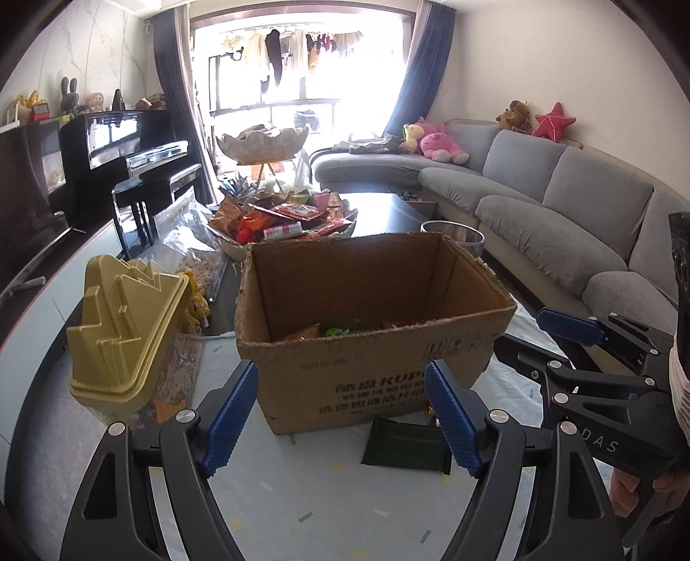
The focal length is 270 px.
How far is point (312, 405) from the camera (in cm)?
21.5
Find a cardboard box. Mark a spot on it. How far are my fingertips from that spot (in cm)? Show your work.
Where the fingertips would meet: at (341, 362), depth ≈ 13.1 cm
Cardboard box: at (353, 378), depth ≈ 19.8 cm
Ahead = object depth - fingertip depth = 19.8 - 13.1 = 6.7 cm
Right of the fingertips ≈ 0.9 cm
Down from the fingertips ≈ 3.1 cm
Distance = sqrt(ahead^2 + right^2 + down^2) = sqrt(6.7^2 + 0.9^2 + 3.1^2) = 7.4 cm
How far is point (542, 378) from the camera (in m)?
0.097
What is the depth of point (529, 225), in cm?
83.3
